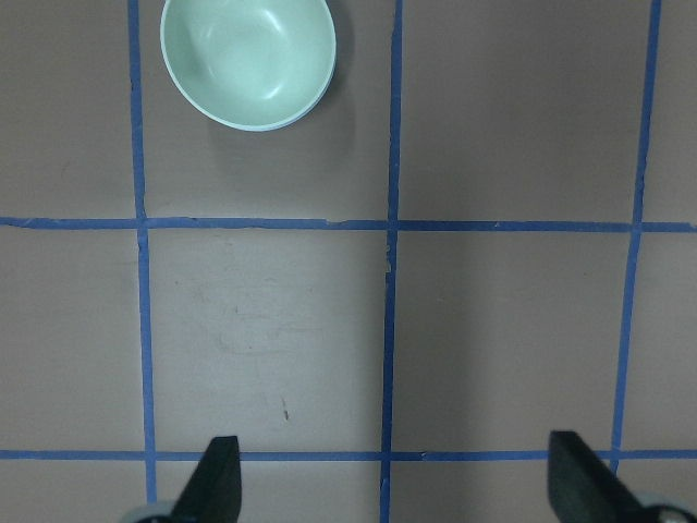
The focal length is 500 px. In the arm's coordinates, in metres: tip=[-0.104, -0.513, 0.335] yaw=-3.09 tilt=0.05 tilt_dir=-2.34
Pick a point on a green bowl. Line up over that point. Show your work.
Green bowl: pixel (248, 60)
Going straight down, the gripper lands at: (355, 293)
Offset right in the picture ≈ -0.092 m
Offset up in the picture ≈ 0.220 m
Picture right, in the arm's axes = (cos(yaw), sin(yaw)) = (cos(-3.09), sin(-3.09)) = (-0.999, -0.052)
Picture up, in the arm's axes = (-sin(yaw), cos(yaw)) = (0.052, -0.999)
Move = offset right × picture right + offset up × picture up = -0.092 × (-0.999, -0.052) + 0.220 × (0.052, -0.999) = (0.103, -0.215) m
Goal = tip + move = (-0.104, -0.513) + (0.103, -0.215) = (-0.001, -0.728) m
Distance to move = √(0.103² + (-0.215)²) = 0.238 m
Lined up to begin with (within 0.02 m)? 0.238 ≥ 0.02, so no
